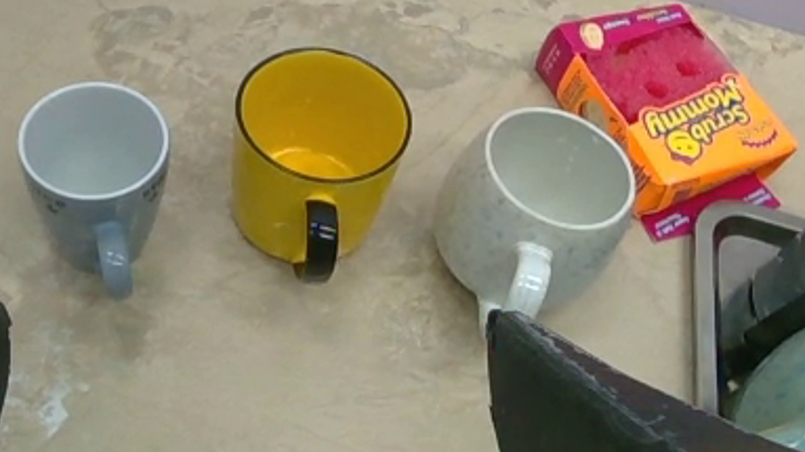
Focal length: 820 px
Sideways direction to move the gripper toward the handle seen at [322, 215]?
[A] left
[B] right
[B]
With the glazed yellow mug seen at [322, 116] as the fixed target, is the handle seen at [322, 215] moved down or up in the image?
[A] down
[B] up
[B]
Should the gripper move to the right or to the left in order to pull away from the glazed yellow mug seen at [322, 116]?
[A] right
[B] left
[B]
